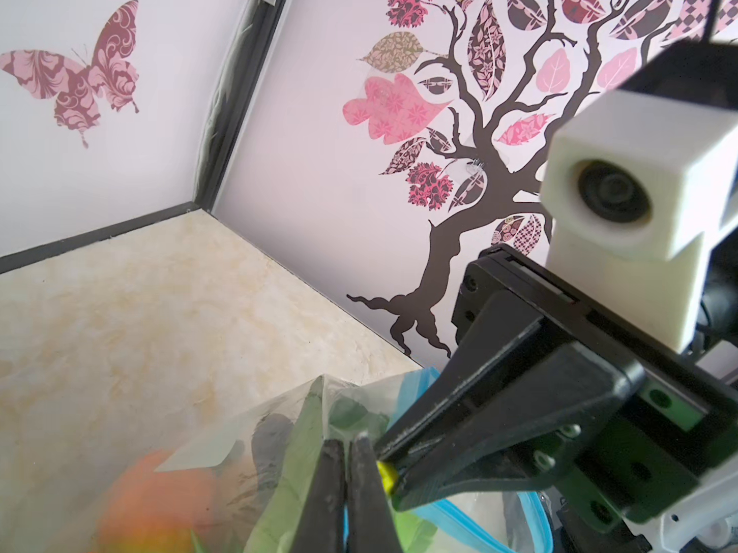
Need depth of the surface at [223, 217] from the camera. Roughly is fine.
Depth: 75 cm.

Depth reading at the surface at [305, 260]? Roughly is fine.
Its depth is about 74 cm.

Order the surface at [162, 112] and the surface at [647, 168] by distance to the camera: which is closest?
I'd say the surface at [647, 168].

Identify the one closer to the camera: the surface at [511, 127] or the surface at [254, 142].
That's the surface at [511, 127].

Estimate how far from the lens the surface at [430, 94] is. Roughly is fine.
Depth: 58 cm.

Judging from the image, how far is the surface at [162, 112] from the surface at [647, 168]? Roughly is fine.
That's roughly 65 cm.

